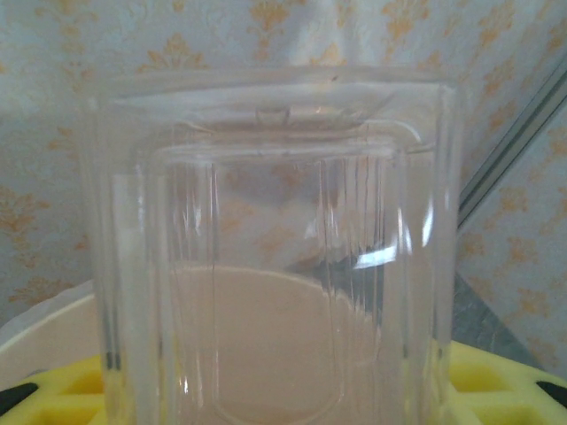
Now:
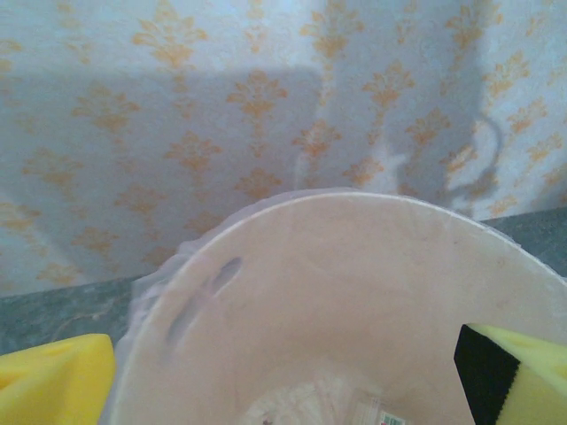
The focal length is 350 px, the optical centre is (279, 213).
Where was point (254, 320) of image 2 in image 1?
out of view
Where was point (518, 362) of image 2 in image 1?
on the gripper
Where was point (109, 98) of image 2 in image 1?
out of view
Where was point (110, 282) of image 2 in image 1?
out of view
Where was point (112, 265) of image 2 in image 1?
out of view
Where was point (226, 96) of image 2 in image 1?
[47, 143]
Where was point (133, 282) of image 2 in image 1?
out of view
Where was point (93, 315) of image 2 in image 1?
out of view
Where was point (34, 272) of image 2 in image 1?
out of view
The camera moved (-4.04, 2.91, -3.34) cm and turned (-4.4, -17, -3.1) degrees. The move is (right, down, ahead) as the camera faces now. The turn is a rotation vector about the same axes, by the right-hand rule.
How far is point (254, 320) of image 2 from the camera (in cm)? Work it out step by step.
Match in image 1: out of view, so can't triangulate
Depth ≈ 31.5 cm
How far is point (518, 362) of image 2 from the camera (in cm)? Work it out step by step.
Match in image 1: it moves with the camera, so can't triangulate
Depth ≈ 6.8 cm
